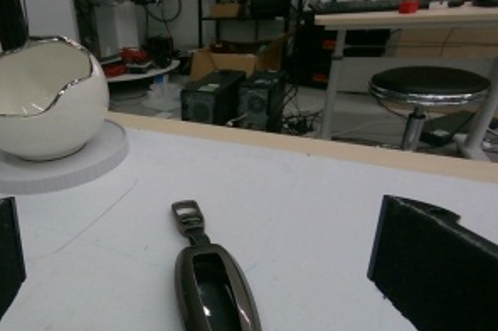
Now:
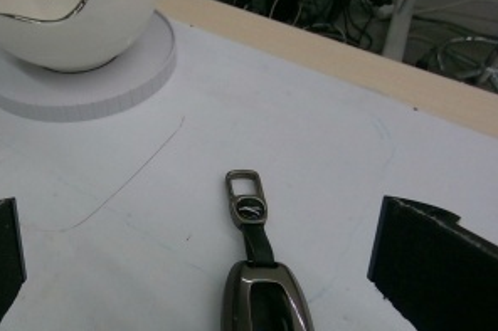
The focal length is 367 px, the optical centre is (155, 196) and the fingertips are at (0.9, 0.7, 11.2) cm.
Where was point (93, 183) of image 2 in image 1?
[67, 225]
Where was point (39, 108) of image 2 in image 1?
[22, 182]
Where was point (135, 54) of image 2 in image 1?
[95, 145]
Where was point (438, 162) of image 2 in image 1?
[329, 180]
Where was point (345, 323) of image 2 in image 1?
[275, 281]
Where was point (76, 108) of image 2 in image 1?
[52, 179]
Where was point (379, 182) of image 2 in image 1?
[288, 196]
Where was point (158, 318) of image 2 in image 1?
[125, 299]
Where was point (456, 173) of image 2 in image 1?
[344, 185]
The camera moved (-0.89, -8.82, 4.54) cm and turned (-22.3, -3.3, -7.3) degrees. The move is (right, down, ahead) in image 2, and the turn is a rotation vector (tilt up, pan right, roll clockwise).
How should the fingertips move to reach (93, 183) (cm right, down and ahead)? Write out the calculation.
In image 1: (67, 225)
Lens distortion: small
With the camera's turn undone = (67, 225) rotated by (22.3, 3.3, 7.3) degrees = (92, 68)
Disparity in y = 68 - 183 = -115 px
Pixels from centre = 68 - 196 = -128 px
Depth = (focal length * move down - pixels from centre * move ahead) / disparity = (367 * (-8.82) - (-128) * 4.54) / (-115) = (-3236.94 - (-581.12)) / (-115) = -2655.82 / (-115) = 23.1 cm
Right of the camera = (x - centre x) * depth / focal length = (93 - 155) * 23.1 / 367 = -3.9 cm
Down from the camera = (y - centre y) * depth / focal length = (183 - 196) * 23.1 / 367 = -0.8 cm
From the fingertips = (right, down, depth) - fingertips = (-3.9, -0.8, 23.1) - (0.9, 0.7, 11.2) = (-4.8, -1.5, 11.9) cm
Would closing now pinch that exact spot? no
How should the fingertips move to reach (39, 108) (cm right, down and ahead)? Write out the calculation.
In image 1: (22, 182)
Lens distortion: small
With the camera's turn undone = (22, 182) rotated by (22.3, 3.3, 7.3) degrees = (46, 13)
Disparity in y = 13 - 108 = -95 px
Pixels from centre = 13 - 196 = -183 px
Depth = (focal length * move down - pixels from centre * move ahead) / disparity = (367 * (-8.82) - (-183) * 4.54) / (-95) = (-3236.94 - (-830.82)) / (-95) = -2406.12 / (-95) = 25.3 cm
Right of the camera = (x - centre x) * depth / focal length = (39 - 155) * 25.3 / 367 = -8.0 cm
Down from the camera = (y - centre y) * depth / focal length = (108 - 196) * 25.3 / 367 = -6.1 cm
From the fingertips = (right, down, depth) - fingertips = (-8.0, -6.1, 25.3) - (0.9, 0.7, 11.2) = (-8.9, -6.8, 14.1) cm
Would closing now pinch that exact spot? no
